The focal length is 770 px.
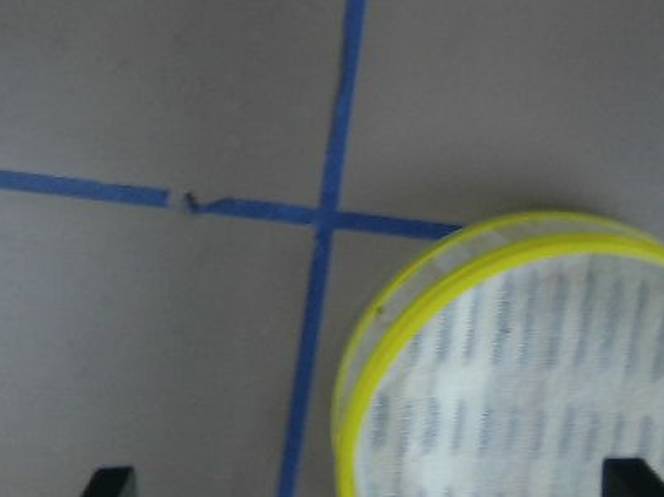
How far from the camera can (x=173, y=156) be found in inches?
15.03

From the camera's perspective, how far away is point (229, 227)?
0.392m

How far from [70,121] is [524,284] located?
0.803 ft

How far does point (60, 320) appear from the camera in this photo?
15.83 inches

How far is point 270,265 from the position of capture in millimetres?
397

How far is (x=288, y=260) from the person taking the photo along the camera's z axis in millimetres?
397

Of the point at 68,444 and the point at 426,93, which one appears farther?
the point at 68,444

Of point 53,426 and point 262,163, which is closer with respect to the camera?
point 262,163

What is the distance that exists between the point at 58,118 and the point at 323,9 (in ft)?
0.468

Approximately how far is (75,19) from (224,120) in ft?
0.286

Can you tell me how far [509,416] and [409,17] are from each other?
0.711 ft

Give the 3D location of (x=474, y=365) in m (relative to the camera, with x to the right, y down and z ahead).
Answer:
(0.075, 0.061, 0.412)

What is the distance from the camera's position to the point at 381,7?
36.6cm

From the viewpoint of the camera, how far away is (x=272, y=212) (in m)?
0.390

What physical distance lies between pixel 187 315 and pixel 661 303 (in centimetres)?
24.5

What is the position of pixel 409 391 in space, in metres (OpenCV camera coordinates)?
(0.041, 0.075, 0.412)

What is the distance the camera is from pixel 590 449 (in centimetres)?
42.5

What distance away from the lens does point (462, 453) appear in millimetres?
424

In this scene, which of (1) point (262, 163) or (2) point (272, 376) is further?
(2) point (272, 376)

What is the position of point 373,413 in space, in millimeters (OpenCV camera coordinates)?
(22, 86, 409)

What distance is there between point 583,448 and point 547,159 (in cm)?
15.9
